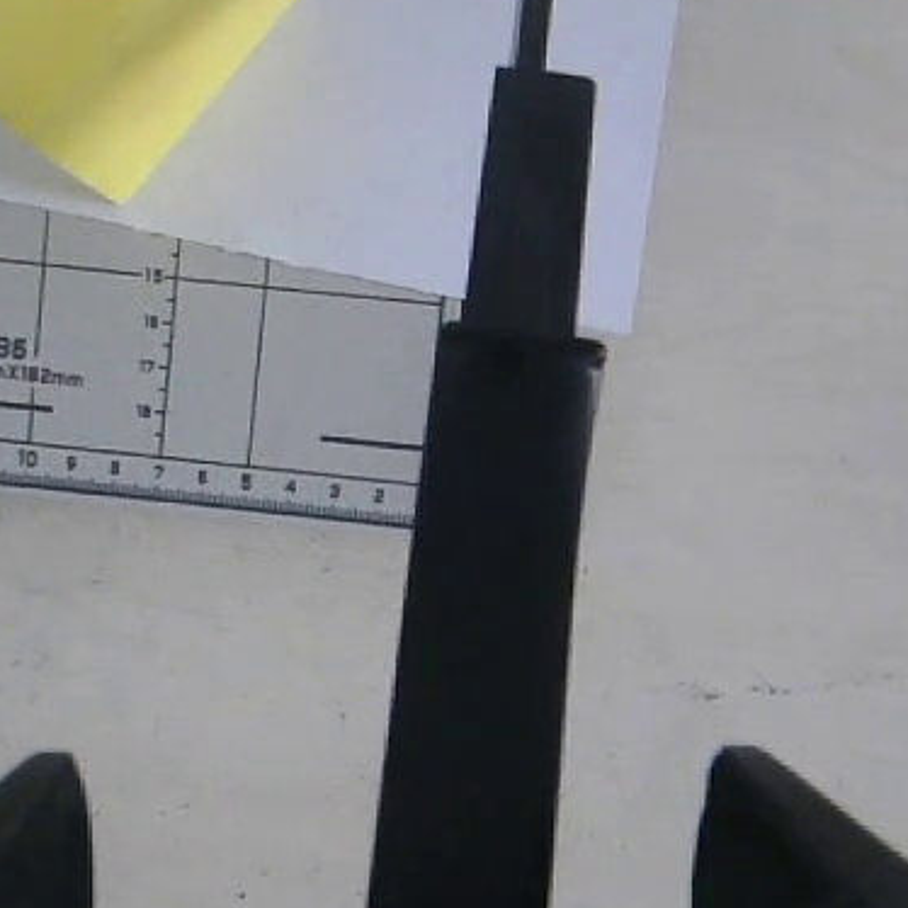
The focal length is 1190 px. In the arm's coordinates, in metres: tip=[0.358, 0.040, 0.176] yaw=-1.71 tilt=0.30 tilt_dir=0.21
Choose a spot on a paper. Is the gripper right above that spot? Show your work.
Paper: pixel (336, 159)
Where the gripper would land: (459, 586)
Error right in the image ≈ -0.028 m
Error up in the image ≈ 0.098 m
Image right, in the arm's axes = (cos(yaw), sin(yaw)) = (cos(-1.71), sin(-1.71)) = (-0.139, -0.990)
Image up, in the arm's axes = (-sin(yaw), cos(yaw)) = (0.990, -0.139)
Move = error right · image right + error up · image up = -0.028 · (-0.139, -0.990) + 0.098 · (0.990, -0.139) = (0.101, 0.014) m
Target = tip + move = (0.358, 0.040) + (0.101, 0.014) = (0.459, 0.054) m
Length of the move = √(0.101² + 0.014²) = 0.102 m
Lined up (within 0.02 m)? 0.102 ≥ 0.02, so no
